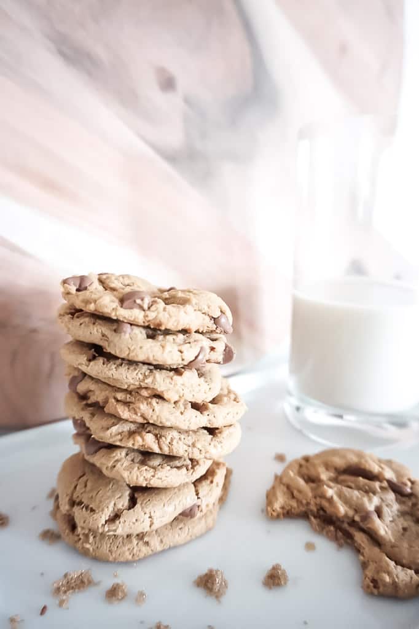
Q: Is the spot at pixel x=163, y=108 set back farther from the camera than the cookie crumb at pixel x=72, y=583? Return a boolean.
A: True
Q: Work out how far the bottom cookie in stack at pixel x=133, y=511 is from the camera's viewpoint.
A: Roughly 23.3 cm.
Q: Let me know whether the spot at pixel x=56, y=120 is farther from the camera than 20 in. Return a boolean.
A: False
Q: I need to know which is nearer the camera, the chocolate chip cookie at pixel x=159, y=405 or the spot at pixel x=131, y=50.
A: The chocolate chip cookie at pixel x=159, y=405, I think.
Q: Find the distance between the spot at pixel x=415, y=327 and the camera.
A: Maybe 31.9 cm.
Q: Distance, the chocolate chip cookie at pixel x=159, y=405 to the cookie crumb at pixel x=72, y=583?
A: Just about 8.0 cm.
